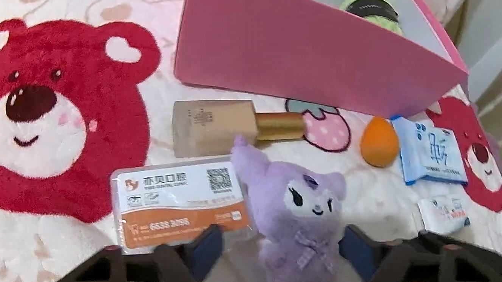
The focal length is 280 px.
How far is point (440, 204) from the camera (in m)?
0.279
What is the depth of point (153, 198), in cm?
15.3
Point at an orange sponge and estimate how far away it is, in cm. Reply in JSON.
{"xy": [379, 144], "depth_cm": 25.3}
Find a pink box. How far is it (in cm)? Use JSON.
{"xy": [301, 44], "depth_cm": 19.5}
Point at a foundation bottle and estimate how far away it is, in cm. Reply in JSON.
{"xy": [218, 127], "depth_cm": 20.0}
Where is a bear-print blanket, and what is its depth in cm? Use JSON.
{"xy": [44, 225], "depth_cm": 13.5}
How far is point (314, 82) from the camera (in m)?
0.239
